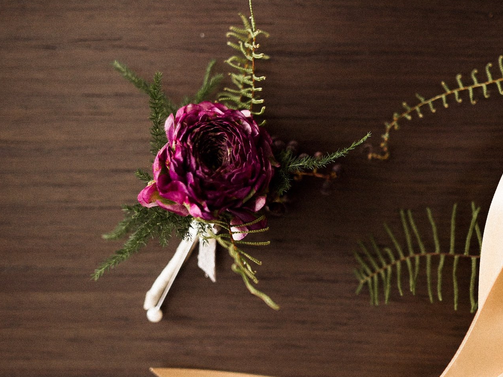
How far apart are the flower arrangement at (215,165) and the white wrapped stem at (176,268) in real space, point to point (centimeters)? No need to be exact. 5 cm.
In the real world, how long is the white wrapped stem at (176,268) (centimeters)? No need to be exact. 4 cm.
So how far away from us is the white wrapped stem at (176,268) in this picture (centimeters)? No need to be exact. 28 cm.
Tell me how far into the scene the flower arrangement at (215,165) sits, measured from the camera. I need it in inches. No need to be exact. 10 in.
